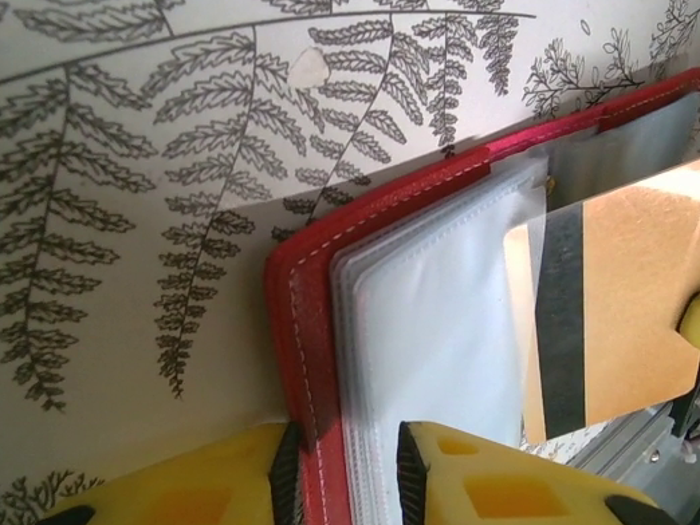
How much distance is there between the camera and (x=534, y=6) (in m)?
0.105

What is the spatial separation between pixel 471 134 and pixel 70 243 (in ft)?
0.255

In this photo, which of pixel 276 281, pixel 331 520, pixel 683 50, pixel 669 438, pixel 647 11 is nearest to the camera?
pixel 276 281

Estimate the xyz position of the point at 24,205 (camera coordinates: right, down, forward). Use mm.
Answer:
(-38, -7, 59)

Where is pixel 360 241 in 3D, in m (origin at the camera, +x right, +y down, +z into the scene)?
(0.002, -0.004, 0.089)

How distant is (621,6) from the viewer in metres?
0.126

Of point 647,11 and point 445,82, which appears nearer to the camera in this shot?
point 445,82

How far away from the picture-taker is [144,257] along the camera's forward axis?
0.071m

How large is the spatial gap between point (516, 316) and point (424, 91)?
60 millimetres

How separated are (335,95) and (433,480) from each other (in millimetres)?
57

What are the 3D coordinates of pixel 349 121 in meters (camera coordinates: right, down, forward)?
(0.000, -0.023, 0.085)

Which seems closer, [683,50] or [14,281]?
[14,281]

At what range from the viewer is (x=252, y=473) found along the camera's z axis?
7.0 cm

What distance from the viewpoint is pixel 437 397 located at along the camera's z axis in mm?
111

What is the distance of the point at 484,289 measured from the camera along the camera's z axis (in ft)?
0.365

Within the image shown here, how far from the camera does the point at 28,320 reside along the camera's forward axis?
0.065 meters

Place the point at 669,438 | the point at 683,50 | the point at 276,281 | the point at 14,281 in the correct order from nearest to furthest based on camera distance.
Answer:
the point at 14,281, the point at 276,281, the point at 683,50, the point at 669,438

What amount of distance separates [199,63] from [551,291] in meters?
0.095

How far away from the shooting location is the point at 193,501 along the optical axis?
0.068 m

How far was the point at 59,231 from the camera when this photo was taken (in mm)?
63

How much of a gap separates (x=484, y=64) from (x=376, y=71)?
0.029m

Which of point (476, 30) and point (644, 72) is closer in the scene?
point (476, 30)
